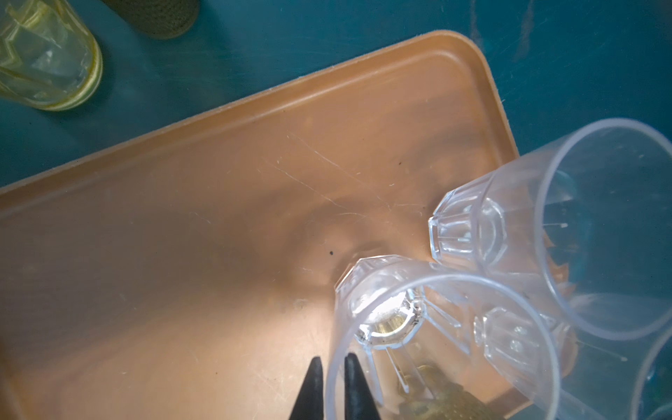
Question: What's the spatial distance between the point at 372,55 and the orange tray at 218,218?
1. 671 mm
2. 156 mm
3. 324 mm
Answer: 2. 156 mm

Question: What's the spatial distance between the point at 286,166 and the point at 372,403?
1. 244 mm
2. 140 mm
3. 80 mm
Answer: 2. 140 mm

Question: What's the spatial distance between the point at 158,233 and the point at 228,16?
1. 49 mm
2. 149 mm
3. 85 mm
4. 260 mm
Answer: 2. 149 mm

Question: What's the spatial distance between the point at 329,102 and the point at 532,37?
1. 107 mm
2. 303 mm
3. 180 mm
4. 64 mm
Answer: 3. 180 mm

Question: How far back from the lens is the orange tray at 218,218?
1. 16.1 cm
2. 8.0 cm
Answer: 1. 16.1 cm

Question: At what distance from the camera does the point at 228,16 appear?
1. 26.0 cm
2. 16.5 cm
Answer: 2. 16.5 cm

